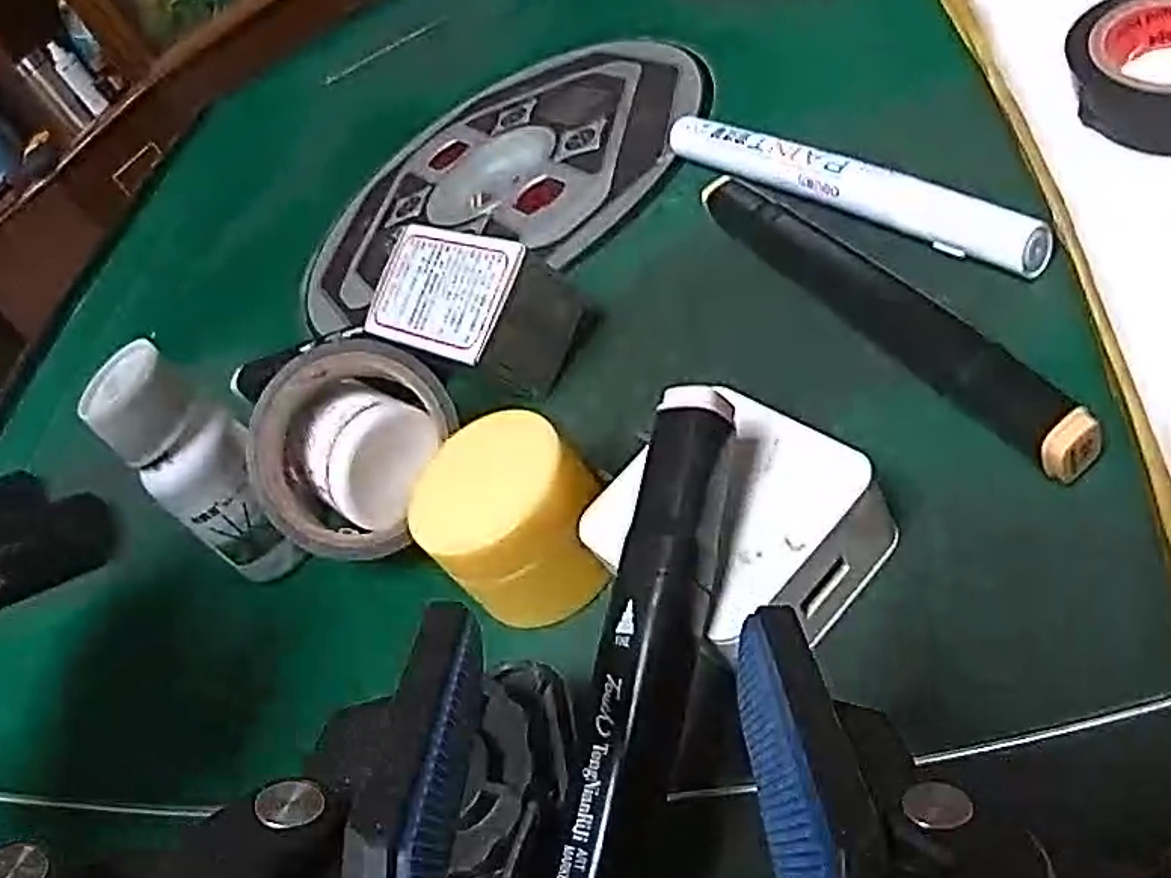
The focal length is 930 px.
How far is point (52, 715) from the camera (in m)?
0.286
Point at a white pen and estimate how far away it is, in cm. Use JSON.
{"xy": [888, 198], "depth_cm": 23.1}
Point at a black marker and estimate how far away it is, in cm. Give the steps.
Pixel: (670, 566)
Edges: (573, 774), (663, 795)
Span in pixels = √((663 - 573)² + (795 - 774)²) = 92 px
Actual span ≈ 1.5 cm
Depth = focal length × actual span / span in pixels = 930 × 1.5 / 92 = 15.2 cm
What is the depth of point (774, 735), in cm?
9.9
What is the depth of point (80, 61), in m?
1.436
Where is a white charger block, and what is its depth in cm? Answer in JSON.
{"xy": [812, 531], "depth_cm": 16.4}
